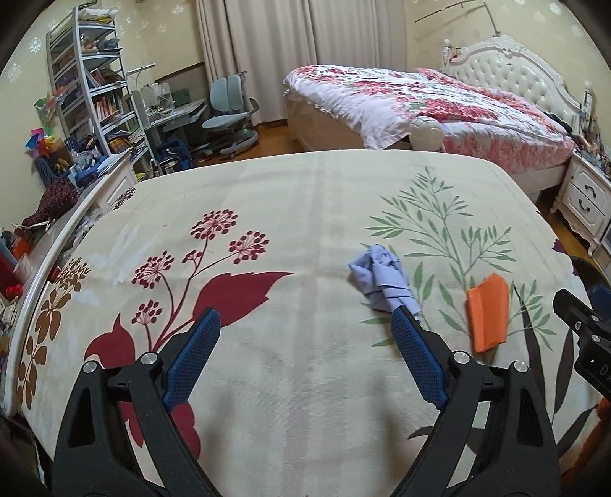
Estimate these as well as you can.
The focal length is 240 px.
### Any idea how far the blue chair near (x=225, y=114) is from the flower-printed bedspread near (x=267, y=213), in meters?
2.450 meters

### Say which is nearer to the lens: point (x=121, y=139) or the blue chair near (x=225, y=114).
point (x=121, y=139)

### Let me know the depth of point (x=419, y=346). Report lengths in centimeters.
8.1 centimeters

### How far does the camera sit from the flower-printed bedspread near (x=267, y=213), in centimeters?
25.5 centimeters

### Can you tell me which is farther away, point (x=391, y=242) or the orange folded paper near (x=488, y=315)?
point (x=391, y=242)

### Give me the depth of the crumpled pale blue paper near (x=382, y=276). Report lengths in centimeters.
15.4 centimeters

